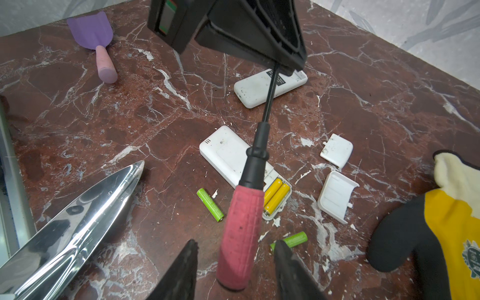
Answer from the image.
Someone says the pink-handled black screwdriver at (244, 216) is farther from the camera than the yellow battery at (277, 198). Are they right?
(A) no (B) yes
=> A
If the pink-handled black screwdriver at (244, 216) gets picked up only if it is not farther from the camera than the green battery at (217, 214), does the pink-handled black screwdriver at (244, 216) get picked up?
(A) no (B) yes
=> B
